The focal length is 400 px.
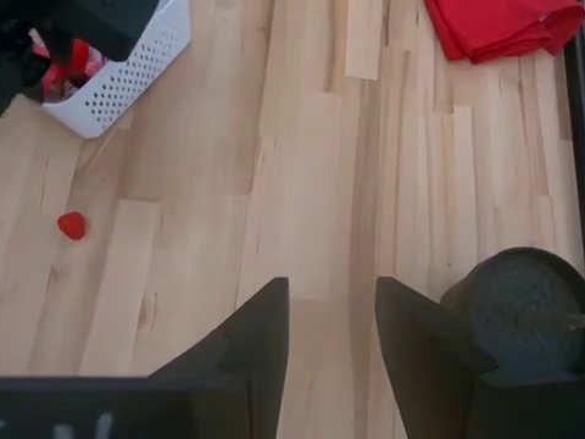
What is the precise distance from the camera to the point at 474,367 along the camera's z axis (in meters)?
0.059

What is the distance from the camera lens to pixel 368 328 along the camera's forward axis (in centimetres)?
40.3

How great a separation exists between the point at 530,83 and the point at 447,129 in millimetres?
139

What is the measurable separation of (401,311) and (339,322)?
1.082ft

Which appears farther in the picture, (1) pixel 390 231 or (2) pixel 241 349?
(1) pixel 390 231

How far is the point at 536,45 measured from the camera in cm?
49.8

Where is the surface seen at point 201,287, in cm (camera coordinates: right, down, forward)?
(-9.1, 6.8, 39.9)

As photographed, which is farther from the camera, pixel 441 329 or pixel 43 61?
pixel 43 61

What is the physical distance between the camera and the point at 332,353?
39.4cm

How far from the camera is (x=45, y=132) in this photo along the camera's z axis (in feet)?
1.394

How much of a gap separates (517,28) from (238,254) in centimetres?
43.5

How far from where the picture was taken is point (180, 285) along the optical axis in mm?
397

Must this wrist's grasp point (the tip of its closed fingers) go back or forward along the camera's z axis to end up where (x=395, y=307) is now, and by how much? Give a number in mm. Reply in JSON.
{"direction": "back", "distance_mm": 20}

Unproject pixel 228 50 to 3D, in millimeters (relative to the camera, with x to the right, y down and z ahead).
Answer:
(-75, -200, 471)

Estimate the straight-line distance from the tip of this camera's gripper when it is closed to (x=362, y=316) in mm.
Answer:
313

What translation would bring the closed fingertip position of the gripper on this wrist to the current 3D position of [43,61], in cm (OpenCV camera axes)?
(-18.3, -12.8, 16.4)

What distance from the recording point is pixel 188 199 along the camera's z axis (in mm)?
420

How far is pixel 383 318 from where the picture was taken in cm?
9.7

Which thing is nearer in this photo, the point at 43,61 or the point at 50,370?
the point at 43,61

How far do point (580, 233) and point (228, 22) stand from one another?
1.596 ft

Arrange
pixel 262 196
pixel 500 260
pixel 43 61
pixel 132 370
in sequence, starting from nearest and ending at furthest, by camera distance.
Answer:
pixel 43 61
pixel 500 260
pixel 132 370
pixel 262 196

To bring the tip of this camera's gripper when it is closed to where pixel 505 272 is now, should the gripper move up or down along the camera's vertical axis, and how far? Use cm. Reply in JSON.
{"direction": "down", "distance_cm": 2.7}

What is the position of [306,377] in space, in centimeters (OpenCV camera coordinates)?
(1.4, 15.4, 38.6)

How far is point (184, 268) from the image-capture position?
402 mm

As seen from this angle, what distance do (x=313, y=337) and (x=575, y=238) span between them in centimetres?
32.7

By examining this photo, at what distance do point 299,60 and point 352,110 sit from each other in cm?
8.9

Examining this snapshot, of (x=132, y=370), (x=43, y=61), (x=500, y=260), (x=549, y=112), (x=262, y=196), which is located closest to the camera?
(x=43, y=61)
